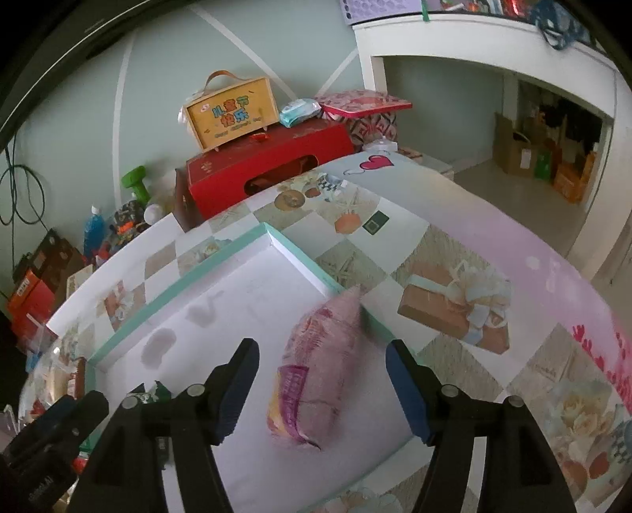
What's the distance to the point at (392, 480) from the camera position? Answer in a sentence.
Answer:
I'd say 107 mm.
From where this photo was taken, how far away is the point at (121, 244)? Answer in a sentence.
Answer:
The point at (121, 244) sits about 401 mm away.
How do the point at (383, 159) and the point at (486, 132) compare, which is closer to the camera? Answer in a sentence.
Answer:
The point at (383, 159) is the nearer one.
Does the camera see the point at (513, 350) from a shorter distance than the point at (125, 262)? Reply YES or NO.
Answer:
YES
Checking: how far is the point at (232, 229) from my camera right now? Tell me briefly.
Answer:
Around 299 mm.
